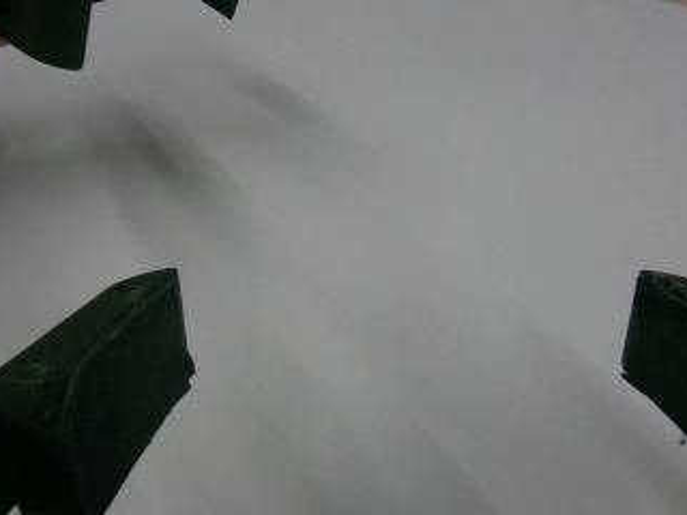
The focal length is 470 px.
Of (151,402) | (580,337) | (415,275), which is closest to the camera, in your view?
(151,402)

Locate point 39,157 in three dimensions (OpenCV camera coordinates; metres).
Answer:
(-0.162, -0.054, 0.254)

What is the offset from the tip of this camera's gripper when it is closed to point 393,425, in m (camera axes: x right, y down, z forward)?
(0.002, 0.043, 0.030)

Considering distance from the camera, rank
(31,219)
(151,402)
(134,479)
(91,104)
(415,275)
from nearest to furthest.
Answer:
1. (151,402)
2. (134,479)
3. (415,275)
4. (31,219)
5. (91,104)

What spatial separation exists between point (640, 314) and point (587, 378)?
67 mm

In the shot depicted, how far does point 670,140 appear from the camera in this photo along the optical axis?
232 mm

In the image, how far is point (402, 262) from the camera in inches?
7.36

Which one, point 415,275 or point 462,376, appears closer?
point 462,376

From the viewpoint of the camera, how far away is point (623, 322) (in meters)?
0.16

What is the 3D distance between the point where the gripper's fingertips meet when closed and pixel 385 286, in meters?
0.07

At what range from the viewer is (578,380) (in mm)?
147

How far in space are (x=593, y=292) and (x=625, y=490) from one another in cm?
7.0

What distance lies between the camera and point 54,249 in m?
0.20

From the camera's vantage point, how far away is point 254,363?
6.32 inches

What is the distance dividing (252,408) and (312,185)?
0.370 ft

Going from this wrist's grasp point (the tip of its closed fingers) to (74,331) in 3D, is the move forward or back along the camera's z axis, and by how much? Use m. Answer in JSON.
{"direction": "back", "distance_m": 0.050}

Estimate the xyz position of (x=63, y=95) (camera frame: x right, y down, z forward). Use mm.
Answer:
(-178, -103, 301)

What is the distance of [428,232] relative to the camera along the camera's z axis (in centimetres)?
19.8

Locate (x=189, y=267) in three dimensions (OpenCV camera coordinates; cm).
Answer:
(-6.3, 0.4, 19.3)

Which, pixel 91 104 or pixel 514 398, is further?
pixel 91 104

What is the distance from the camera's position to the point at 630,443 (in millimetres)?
133

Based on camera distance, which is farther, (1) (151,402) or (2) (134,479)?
(2) (134,479)

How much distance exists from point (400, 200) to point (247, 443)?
0.12 meters

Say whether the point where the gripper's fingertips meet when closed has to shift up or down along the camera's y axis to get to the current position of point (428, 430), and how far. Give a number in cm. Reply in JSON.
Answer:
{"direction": "down", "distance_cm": 4.4}

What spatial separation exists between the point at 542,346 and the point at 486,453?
4.4 centimetres

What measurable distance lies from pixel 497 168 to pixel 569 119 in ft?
0.21

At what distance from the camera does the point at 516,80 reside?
282 millimetres
